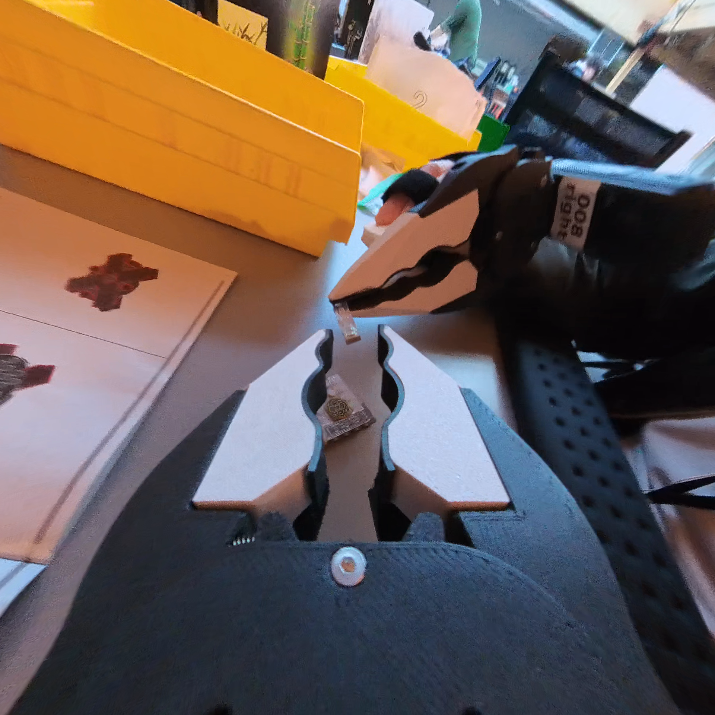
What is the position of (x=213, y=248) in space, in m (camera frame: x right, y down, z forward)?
(-0.121, -0.092, 0.254)

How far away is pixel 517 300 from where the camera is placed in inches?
13.50

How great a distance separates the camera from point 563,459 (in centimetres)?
22.2

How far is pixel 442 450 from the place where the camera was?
0.245ft

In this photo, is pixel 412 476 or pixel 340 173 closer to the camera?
pixel 412 476

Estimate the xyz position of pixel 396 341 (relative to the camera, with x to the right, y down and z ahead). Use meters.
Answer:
(0.015, -0.006, 0.120)

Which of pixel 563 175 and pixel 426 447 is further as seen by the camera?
pixel 563 175

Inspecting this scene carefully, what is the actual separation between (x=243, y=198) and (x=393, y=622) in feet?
0.967

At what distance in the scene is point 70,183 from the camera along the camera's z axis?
23.8cm

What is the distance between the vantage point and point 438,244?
0.570 feet

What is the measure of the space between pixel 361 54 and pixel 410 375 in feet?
4.792

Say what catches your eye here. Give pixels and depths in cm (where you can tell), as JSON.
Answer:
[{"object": "grey table", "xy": [270, 301], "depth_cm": 24.0}, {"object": "clear brick assembly", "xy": [344, 412]}]

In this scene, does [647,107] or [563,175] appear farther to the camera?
[647,107]

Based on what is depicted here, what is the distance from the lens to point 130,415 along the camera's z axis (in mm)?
149

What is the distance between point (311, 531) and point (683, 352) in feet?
1.339

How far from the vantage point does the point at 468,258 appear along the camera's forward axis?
0.680ft

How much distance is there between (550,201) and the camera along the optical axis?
0.198m

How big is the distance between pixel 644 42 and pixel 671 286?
24.442 ft
